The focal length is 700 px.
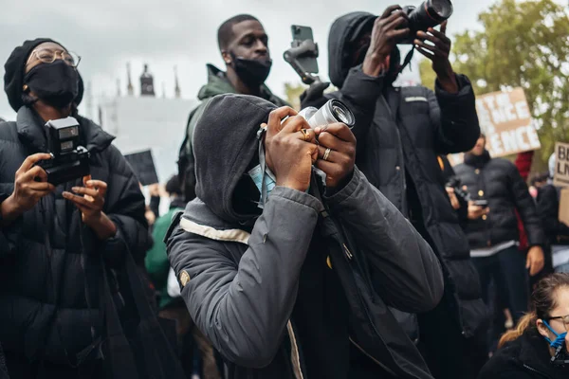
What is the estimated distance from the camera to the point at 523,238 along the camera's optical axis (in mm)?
6957

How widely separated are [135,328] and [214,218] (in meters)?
1.24

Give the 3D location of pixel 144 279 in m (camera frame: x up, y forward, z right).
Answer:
(-0.44, 3.47, -0.69)

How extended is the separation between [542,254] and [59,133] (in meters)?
4.69

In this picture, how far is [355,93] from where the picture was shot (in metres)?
3.07

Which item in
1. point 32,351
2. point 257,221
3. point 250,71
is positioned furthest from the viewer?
point 250,71

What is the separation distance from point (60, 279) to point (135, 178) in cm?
76

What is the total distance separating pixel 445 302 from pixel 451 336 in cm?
15

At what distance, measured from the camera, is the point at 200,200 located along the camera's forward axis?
2236 mm

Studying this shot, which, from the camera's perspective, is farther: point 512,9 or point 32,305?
point 512,9

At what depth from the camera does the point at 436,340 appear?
3100 mm

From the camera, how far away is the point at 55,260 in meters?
2.99

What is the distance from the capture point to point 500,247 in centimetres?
659

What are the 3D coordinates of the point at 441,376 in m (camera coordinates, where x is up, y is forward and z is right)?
(-0.82, 3.09, 0.69)

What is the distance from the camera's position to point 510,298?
6473mm

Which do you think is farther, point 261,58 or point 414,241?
point 261,58

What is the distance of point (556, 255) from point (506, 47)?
19328 mm

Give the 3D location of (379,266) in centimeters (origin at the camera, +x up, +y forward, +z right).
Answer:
(-23, 207, 28)

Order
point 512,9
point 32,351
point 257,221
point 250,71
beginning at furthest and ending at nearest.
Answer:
point 512,9 → point 250,71 → point 32,351 → point 257,221

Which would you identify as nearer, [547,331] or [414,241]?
[414,241]

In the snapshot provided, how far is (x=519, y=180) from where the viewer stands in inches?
264

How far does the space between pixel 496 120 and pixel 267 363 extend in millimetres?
7792

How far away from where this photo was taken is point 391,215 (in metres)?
2.07
